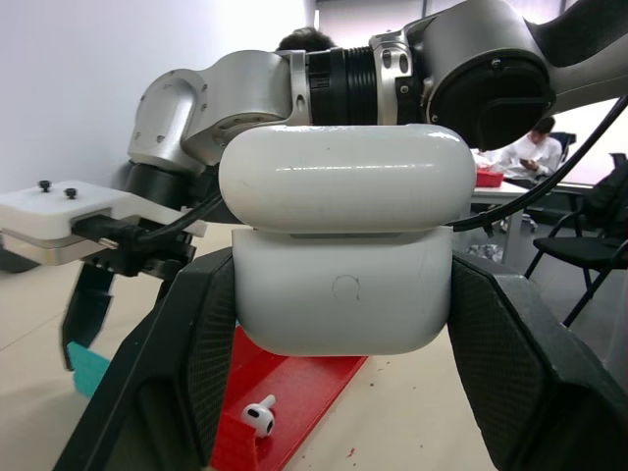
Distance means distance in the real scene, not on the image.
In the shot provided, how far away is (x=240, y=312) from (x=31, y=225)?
0.462ft

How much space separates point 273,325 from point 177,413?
0.101 ft

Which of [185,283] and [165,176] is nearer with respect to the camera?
[185,283]

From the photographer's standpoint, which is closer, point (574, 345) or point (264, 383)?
point (574, 345)

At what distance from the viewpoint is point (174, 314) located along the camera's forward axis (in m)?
0.067

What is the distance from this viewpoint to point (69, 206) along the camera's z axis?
0.595ft

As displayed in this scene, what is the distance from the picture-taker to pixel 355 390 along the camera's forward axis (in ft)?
1.062

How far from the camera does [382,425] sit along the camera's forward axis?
290 millimetres

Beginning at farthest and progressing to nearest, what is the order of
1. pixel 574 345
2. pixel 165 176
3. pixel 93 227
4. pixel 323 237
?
pixel 165 176, pixel 93 227, pixel 323 237, pixel 574 345

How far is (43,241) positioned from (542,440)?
0.658 ft

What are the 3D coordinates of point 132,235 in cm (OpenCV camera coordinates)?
(-8.6, -0.1, 18.3)

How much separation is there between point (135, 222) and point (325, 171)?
0.176 m

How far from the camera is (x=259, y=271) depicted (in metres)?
0.086

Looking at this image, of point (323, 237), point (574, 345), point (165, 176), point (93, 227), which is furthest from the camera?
point (165, 176)

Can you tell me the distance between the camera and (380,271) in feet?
0.277

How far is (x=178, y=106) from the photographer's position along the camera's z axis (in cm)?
25.0

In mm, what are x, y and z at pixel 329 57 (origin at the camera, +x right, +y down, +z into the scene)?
(10, -110, 234)

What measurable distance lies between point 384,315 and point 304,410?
23.4 cm

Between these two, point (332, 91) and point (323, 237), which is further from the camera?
point (332, 91)

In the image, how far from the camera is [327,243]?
0.282 ft

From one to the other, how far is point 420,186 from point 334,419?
258 mm

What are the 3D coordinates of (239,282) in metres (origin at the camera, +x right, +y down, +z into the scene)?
(-0.017, 0.010, 0.088)

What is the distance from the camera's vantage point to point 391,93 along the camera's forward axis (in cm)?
22.5
